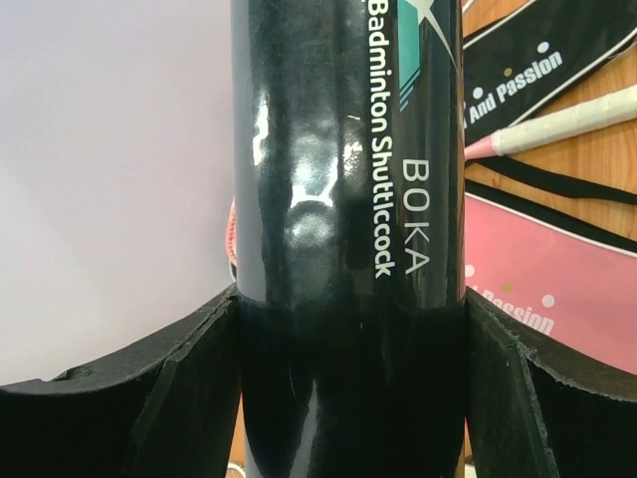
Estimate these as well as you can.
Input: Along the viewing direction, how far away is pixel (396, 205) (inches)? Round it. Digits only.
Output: 4
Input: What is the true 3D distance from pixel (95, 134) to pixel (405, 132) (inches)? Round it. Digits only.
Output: 29
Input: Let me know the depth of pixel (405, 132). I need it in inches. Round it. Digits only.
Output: 4
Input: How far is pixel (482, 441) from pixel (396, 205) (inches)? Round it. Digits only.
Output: 3
